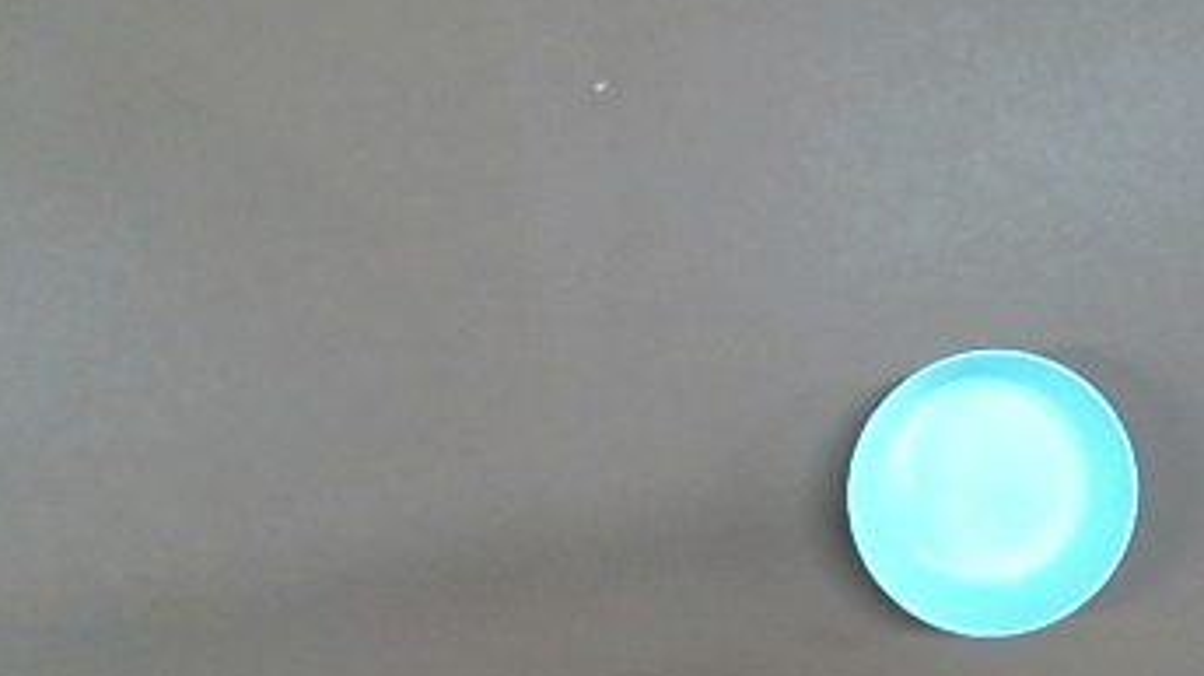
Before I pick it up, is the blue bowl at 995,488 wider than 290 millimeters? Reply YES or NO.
NO
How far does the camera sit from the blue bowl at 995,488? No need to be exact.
The depth is 59 centimeters.
